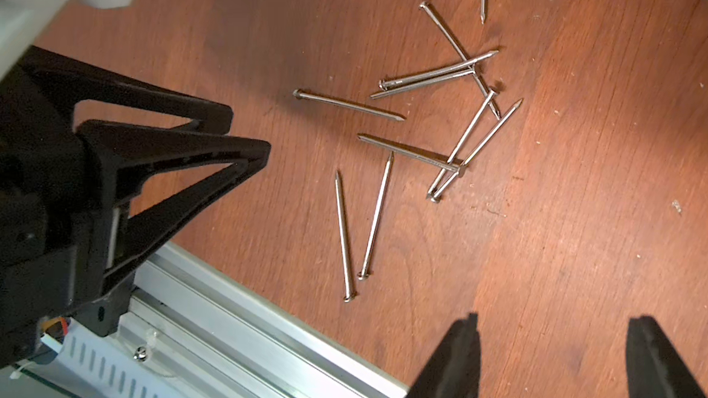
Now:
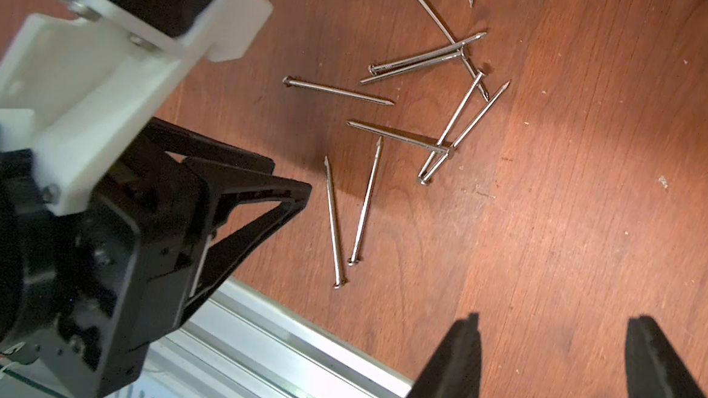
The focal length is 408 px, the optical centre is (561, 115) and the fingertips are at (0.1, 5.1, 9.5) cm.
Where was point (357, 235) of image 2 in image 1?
[367, 249]
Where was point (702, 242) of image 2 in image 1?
out of view
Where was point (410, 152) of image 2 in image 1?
[420, 169]
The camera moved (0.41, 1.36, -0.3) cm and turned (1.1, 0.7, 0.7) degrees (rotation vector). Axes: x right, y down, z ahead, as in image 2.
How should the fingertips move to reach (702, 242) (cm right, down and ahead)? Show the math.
In image 1: out of view, so can't triangulate
Depth ≈ 20.0 cm
Right of the camera ≈ 6.9 cm
Down from the camera ≈ 5.8 cm
From the fingertips = (right, down, depth) - fingertips = (6.9, 5.8, 20.0) - (0.1, 5.1, 9.5) = (6.8, 0.7, 10.5) cm
Between the fingers? no
